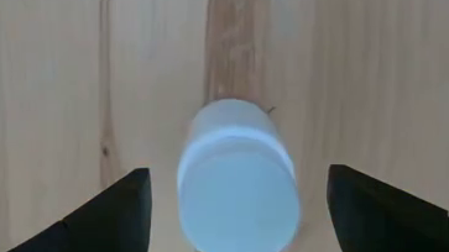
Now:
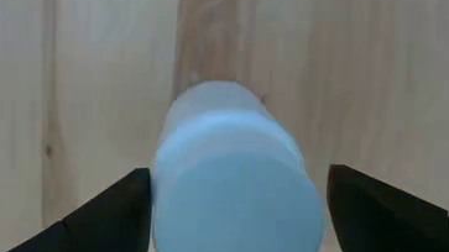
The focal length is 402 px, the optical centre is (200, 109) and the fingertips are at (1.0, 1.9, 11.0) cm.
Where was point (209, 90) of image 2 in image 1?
[223, 108]
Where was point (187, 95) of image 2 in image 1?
[206, 110]
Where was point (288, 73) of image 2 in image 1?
[297, 84]
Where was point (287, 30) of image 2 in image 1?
[295, 49]
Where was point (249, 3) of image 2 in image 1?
[262, 28]
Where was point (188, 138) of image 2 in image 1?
[200, 150]
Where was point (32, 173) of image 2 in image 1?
[92, 171]
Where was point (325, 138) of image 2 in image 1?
[330, 139]
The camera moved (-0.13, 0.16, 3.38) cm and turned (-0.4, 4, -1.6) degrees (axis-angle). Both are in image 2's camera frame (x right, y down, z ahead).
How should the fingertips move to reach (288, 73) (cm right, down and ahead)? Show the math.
In image 1: (297, 84)
Lens distortion: small
Without the rotation = (297, 84) rotated by (0.4, -4, 1.6) degrees = (268, 84)
Shift in x = 268 - 288 = -20 px
Pixels from centre = 268 - 200 = 68 px
Depth = (focal length * move right - pixels from centre * move ahead) / shift = (402 * (-0.13) - 68 * 3.38) / (-20) = (-52.26 - 229.84) / (-20) = -282.1 / (-20) = 14.1 cm
Right of the camera = (x - centre x) * depth / focal length = (288 - 200) * 14.1 / 402 = 3.1 cm
Down from the camera = (y - centre y) * depth / focal length = (73 - 109) * 14.1 / 402 = -1.3 cm
Offset = (right, down, depth) - fingertips = (3.1, -1.3, 14.1) - (1.0, 1.9, 11.0) = (2.1, -3.2, 3.1) cm
Would closing now pinch that exact spot? no
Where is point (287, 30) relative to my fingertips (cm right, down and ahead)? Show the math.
In image 1: (295, 49)
Lens distortion: small
Without the rotation = (295, 49) rotated by (0.4, -4, 1.6) degrees = (268, 49)
Shift in x = 268 - 287 = -19 px
Pixels from centre = 268 - 200 = 68 px
Depth = (focal length * move right - pixels from centre * move ahead) / shift = (402 * (-0.13) - 68 * 3.38) / (-19) = (-52.26 - 229.84) / (-19) = -282.1 / (-19) = 14.8 cm
Right of the camera = (x - centre x) * depth / focal length = (287 - 200) * 14.8 / 402 = 3.2 cm
Down from the camera = (y - centre y) * depth / focal length = (30 - 109) * 14.8 / 402 = -2.9 cm
Offset = (right, down, depth) - fingertips = (3.2, -2.9, 14.8) - (1.0, 1.9, 11.0) = (2.2, -4.8, 3.8) cm
Would closing now pinch that exact spot? no
